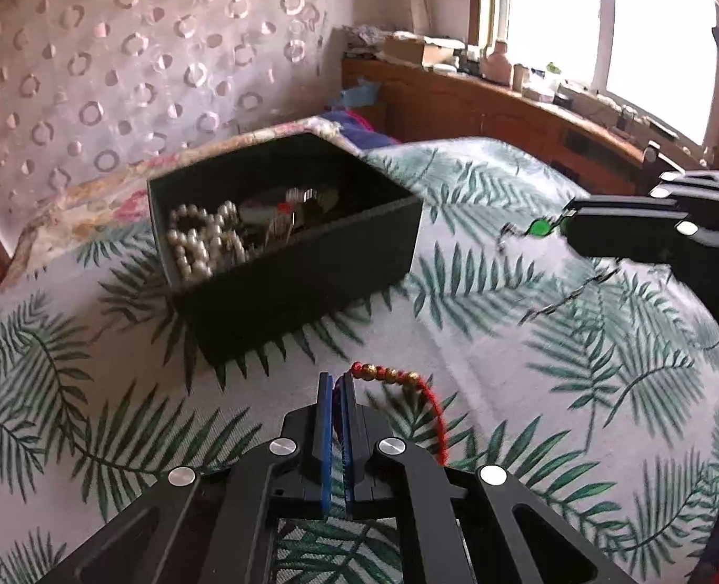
Input: In this picture, how far from the camera is the box near (x=305, y=281) in centimeters? Roughly is fine. Just the number.
Output: 15
Input: Camera-wise, the cluttered wooden ledge near (x=520, y=102) or the spot at (x=143, y=348), which is closer?
Output: spot at (x=143, y=348)
Input: Is the green stone near (x=539, y=228) more than 20 cm from where the picture was taken? Return a boolean.
Output: False
Input: Find out if the spot at (x=282, y=537) is farther than 21 cm from the camera
Return a boolean.
Output: False
Input: is the spot at (x=349, y=559) closer than 19 cm to the camera
Return a boolean.
Output: True
Input: From the camera's point of view, which is nearer: the spot at (x=91, y=393) or the spot at (x=582, y=374)?
Output: spot at (x=91, y=393)
